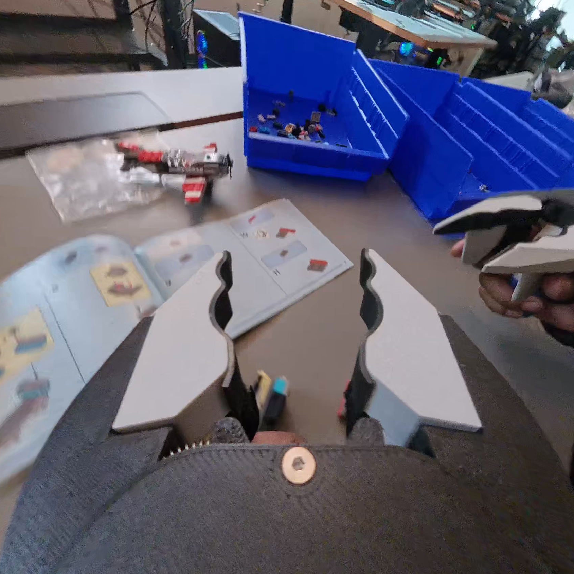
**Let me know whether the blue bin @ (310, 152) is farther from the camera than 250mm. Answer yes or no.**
yes

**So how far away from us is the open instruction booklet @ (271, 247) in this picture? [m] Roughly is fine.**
The open instruction booklet @ (271, 247) sits about 0.31m away.

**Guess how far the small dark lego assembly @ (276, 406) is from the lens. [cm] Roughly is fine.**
19cm, roughly.

